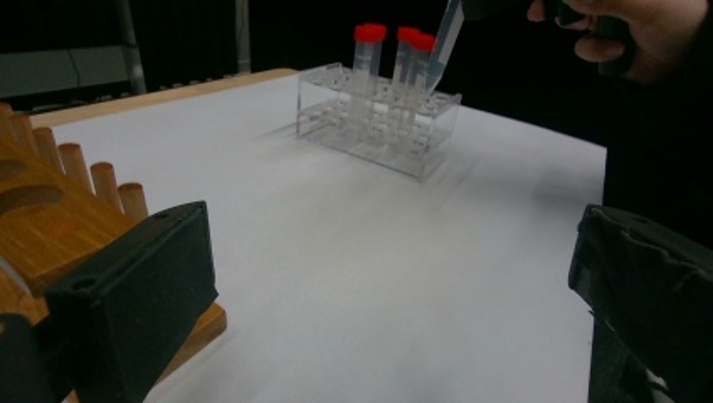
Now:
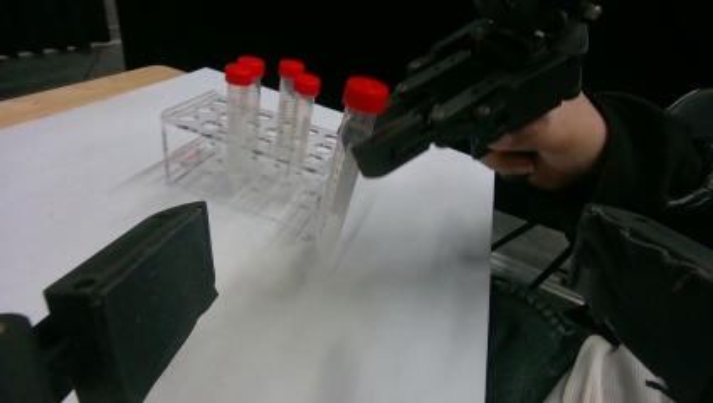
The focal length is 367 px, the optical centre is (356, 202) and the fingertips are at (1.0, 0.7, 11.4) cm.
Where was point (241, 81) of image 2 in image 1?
[367, 38]
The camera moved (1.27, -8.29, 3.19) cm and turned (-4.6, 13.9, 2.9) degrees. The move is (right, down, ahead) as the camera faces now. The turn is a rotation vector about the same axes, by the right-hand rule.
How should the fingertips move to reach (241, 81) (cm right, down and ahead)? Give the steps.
Same point in image 1: (367, 38)
Lens distortion: small
Without the rotation = (367, 38) rotated by (4.6, -13.9, -2.9) degrees = (266, -2)
Shift in y = -2 - 81 = -83 px
Pixels from centre = -2 - 202 = -204 px
Depth = (focal length * move down - pixels from centre * move ahead) / shift = (367 * (-8.29) - (-204) * 3.19) / (-83) = (-3042.43 - (-650.76)) / (-83) = -2391.67 / (-83) = 28.8 cm
Right of the camera = (x - centre x) * depth / focal length = (241 - 356) * 28.8 / 367 = -9.0 cm
Down from the camera = (y - centre y) * depth / focal length = (81 - 202) * 28.8 / 367 = -9.5 cm
Offset = (right, down, depth) - fingertips = (-9.0, -9.5, 28.8) - (1.0, 0.7, 11.4) = (-10.0, -10.2, 17.4) cm
Would closing now pinch that exact spot? no
